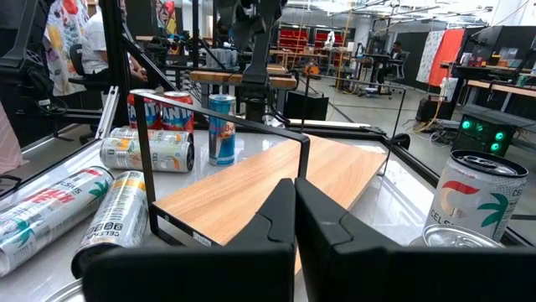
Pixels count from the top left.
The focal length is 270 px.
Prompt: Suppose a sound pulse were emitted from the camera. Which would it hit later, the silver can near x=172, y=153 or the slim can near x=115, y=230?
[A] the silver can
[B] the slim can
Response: A

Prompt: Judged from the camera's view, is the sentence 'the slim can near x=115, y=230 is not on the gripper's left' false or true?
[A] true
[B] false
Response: B

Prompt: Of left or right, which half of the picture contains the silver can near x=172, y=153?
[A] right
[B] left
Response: B

